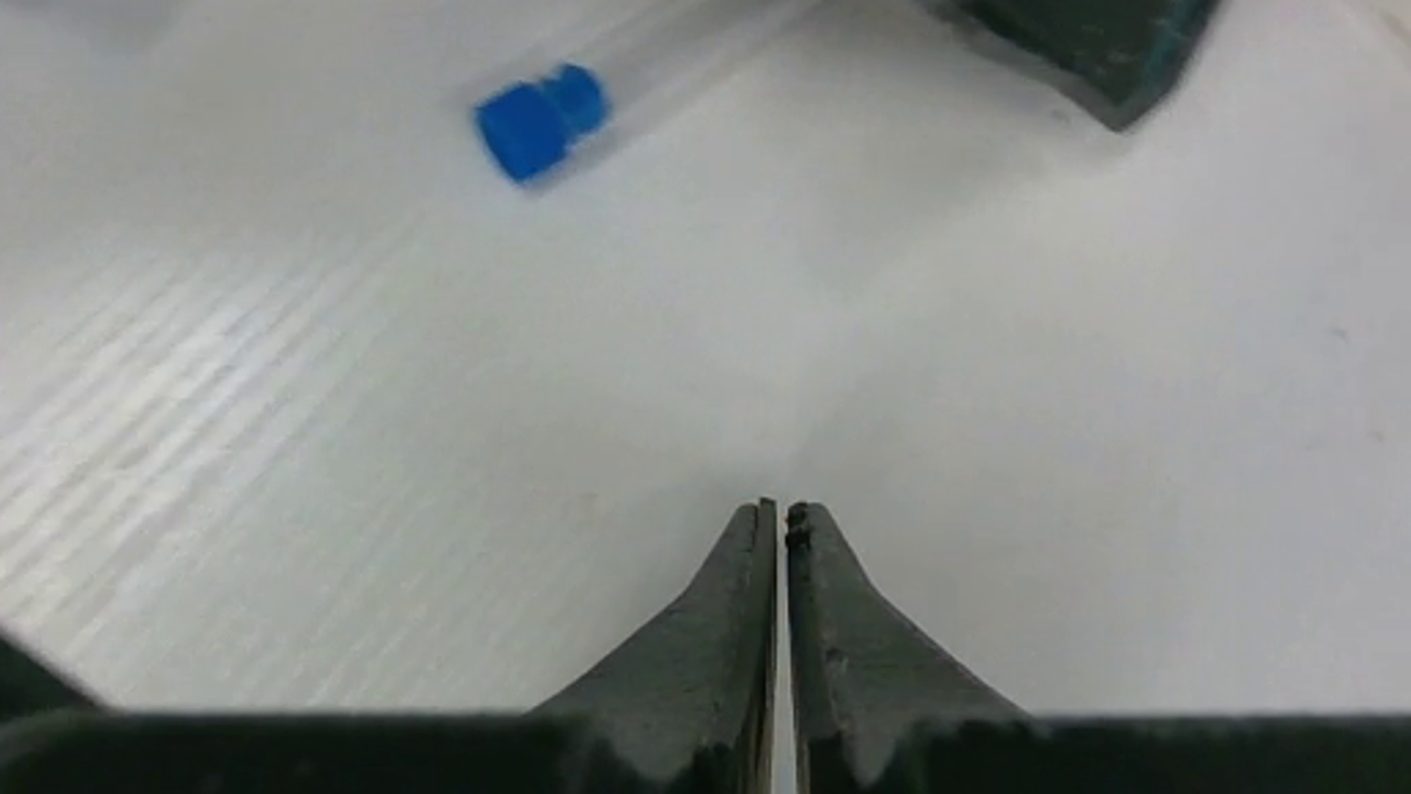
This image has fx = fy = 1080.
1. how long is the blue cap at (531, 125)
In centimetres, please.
1.8 centimetres
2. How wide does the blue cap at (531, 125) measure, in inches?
0.4 inches
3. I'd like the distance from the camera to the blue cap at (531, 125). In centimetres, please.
15.1 centimetres
